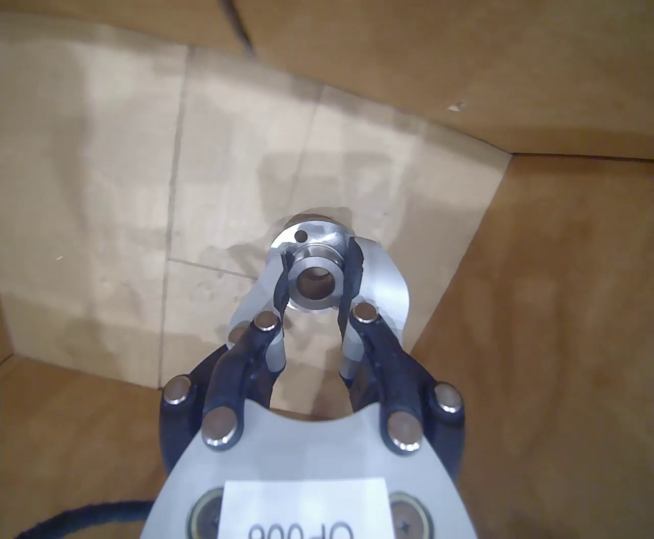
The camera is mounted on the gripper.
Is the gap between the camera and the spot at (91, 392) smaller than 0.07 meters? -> no
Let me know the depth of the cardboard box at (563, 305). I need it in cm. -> Looks like 8.9 centimeters.
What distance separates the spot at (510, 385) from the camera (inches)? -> That's 4.0 inches.
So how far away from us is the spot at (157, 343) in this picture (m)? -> Roughly 0.165 meters from the viewpoint.
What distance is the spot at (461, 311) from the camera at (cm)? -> Looks like 14.1 centimeters.
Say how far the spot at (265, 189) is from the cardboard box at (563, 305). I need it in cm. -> About 14.3 centimeters, straight-line.
